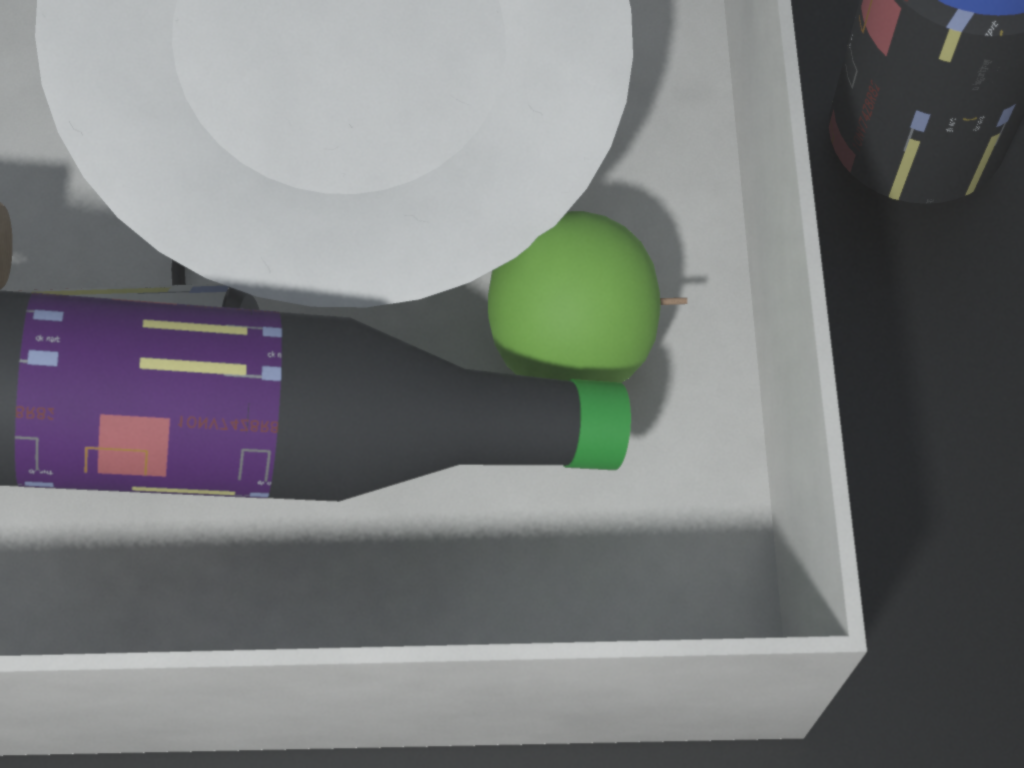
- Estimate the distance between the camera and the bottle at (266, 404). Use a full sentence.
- In camera coordinates, the bottle at (266, 404) has a depth of 43.4 cm.
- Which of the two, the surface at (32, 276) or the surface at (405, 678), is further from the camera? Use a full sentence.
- Between the surface at (32, 276) and the surface at (405, 678), the object deeper in the scene is the surface at (32, 276).
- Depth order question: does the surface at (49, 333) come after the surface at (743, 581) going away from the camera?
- No
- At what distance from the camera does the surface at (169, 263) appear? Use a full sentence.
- The range from the camera to the surface at (169, 263) is 58.2 cm.
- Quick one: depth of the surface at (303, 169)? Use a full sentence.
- The photo places the surface at (303, 169) at a depth of 51.5 cm.
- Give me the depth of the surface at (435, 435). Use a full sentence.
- From where the picture was taken, the surface at (435, 435) is about 45.7 cm away.
